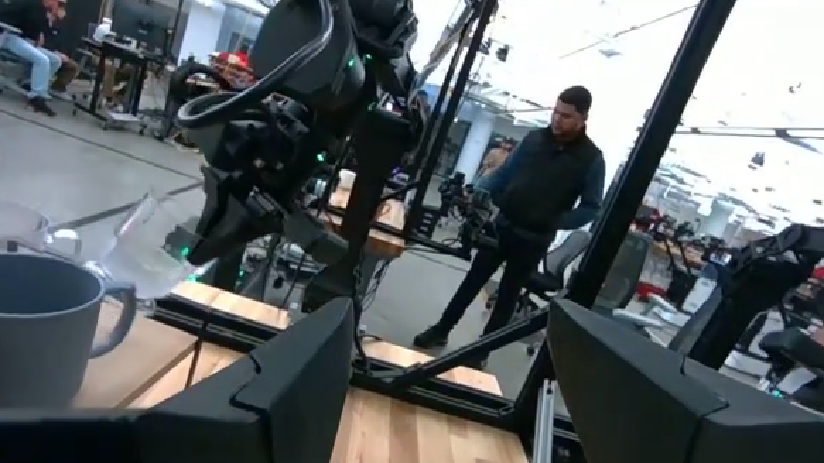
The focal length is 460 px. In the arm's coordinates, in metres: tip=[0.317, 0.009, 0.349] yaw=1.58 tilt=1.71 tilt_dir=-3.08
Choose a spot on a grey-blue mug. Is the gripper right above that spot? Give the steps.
Grey-blue mug: pixel (33, 295)
Going straight down, the gripper lands: below the picture
Error right in the picture ≈ -0.243 m
Error up in the picture ≈ 0.197 m
Picture right, in the arm's axes = (cos(yaw), sin(yaw)) = (cos(1.58), sin(1.58)) = (-0.009, 1.000)
Picture up, in the arm's axes = (-sin(yaw), cos(yaw)) = (-1.000, -0.009)
Move = error right × picture right + error up × picture up = -0.243 × (-0.009, 1.000) + 0.197 × (-1.000, -0.009) = (-0.195, -0.245) m
New position = tip + move = (0.317, 0.009) + (-0.195, -0.245) = (0.122, -0.236) m
Length of the move = √((-0.195)² + (-0.245)²) = 0.313 m
Lined up (within 0.02 m)? 0.313 ≥ 0.02, so no
